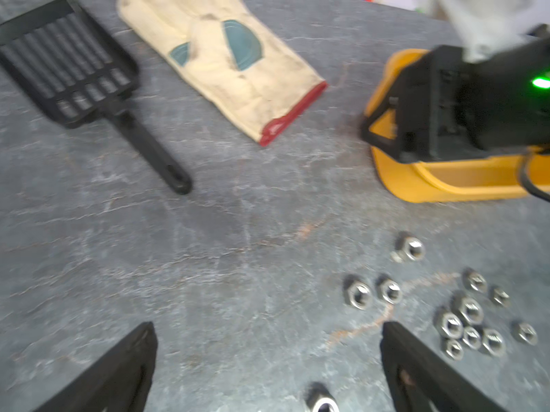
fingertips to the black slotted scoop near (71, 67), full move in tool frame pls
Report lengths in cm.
left 21.1 cm, up 9.7 cm and forward 22.4 cm
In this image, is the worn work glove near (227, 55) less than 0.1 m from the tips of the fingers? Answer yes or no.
no
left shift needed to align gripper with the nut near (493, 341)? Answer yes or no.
no
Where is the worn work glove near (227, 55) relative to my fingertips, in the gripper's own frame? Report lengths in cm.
left 4.6 cm, up 11.1 cm and forward 25.8 cm
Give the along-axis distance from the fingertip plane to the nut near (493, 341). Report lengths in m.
0.092 m
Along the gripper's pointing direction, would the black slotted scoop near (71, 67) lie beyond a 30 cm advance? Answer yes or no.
no
